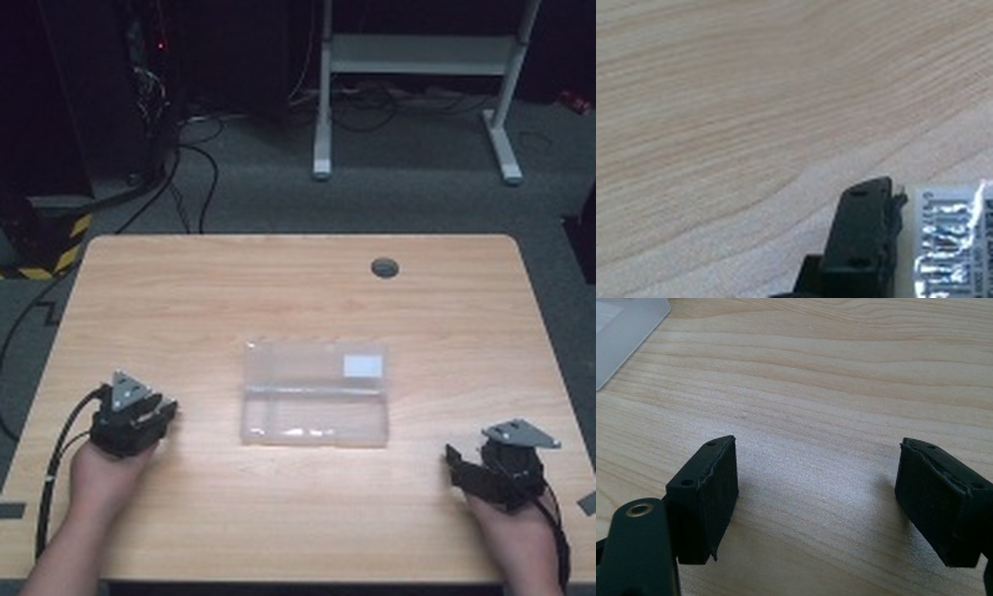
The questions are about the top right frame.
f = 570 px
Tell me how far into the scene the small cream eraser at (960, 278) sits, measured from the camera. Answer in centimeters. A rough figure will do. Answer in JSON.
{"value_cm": 9}

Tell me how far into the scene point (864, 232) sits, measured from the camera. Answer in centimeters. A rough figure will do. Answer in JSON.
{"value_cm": 8}

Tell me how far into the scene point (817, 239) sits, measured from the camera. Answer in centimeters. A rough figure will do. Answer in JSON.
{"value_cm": 12}

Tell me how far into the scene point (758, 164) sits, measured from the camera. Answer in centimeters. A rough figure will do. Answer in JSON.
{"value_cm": 13}

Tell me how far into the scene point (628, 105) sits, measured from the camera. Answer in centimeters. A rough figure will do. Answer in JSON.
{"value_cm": 15}

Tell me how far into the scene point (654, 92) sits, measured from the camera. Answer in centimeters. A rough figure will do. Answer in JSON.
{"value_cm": 15}

